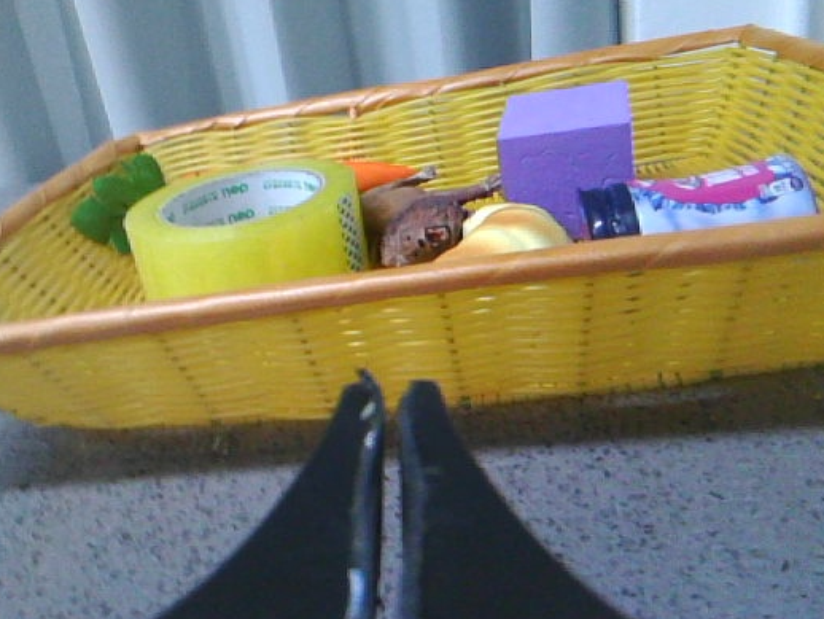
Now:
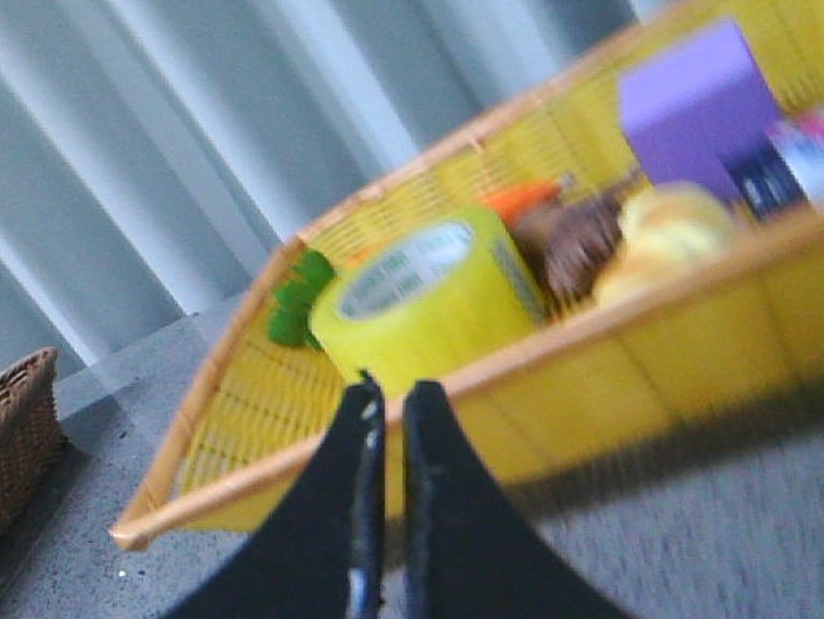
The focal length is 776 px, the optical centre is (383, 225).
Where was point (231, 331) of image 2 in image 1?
[32, 199]
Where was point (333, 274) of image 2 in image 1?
[162, 183]
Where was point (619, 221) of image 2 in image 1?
[464, 223]
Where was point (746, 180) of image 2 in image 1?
[595, 213]
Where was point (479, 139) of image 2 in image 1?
[356, 106]
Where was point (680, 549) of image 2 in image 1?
hidden
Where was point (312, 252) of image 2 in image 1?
[146, 155]
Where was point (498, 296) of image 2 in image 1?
[329, 251]
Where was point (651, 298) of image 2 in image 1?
[489, 268]
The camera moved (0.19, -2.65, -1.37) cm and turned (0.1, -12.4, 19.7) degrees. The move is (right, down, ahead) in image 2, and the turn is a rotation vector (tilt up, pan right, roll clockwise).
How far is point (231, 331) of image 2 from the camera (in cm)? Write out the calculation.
Same point in image 1: (32, 199)
Lens distortion: small
With the camera's turn undone = (32, 199) rotated by (-0.1, 12.4, -19.7) degrees = (227, 286)
Disparity in y = 286 - 331 = -45 px
Pixels from centre = 286 - 225 = 61 px
Depth = (focal length * move down - pixels from centre * move ahead) / disparity = (776 * (-2.65) - 61 * (-1.37)) / (-45) = (-2056.4 - (-83.57)) / (-45) = -1972.83 / (-45) = 43.8 cm
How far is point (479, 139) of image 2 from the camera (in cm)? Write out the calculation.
Same point in image 1: (356, 106)
Lens distortion: small
With the camera's turn undone = (356, 106) rotated by (-0.1, 12.4, -19.7) degrees = (483, 94)
Disparity in y = 94 - 139 = -45 px
Pixels from centre = 94 - 225 = -131 px
Depth = (focal length * move down - pixels from centre * move ahead) / disparity = (776 * (-2.65) - (-131) * (-1.37)) / (-45) = (-2056.4 - 179.47) / (-45) = -2235.87 / (-45) = 49.7 cm
